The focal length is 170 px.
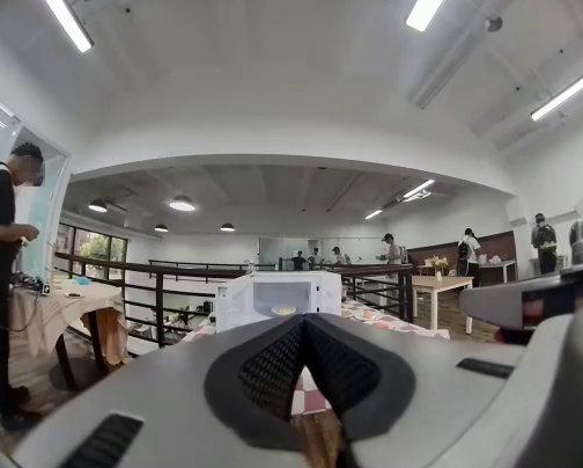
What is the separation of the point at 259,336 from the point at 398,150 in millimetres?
2353

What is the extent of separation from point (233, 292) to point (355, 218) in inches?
204.90

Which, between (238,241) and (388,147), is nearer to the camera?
(388,147)

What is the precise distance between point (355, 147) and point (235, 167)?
2464 millimetres

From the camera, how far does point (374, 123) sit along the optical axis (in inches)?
68.83

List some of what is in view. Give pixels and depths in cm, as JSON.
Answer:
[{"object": "microwave", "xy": [277, 298], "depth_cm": 85.0}]

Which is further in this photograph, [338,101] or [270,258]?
[270,258]

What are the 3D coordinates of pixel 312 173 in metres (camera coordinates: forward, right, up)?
(3.510, 0.447, 1.275)

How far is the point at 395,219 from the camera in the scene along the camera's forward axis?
504.6 cm

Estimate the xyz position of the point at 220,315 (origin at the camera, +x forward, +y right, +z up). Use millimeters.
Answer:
(424, -189, -217)

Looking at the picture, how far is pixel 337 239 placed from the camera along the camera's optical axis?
501.6 centimetres

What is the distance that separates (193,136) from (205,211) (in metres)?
3.54

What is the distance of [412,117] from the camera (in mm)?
1779

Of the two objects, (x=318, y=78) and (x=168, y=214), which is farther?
(x=168, y=214)

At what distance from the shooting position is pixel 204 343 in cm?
6.7

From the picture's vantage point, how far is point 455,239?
358.1 cm

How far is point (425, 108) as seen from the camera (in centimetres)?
178.7

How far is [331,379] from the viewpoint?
3.02 inches
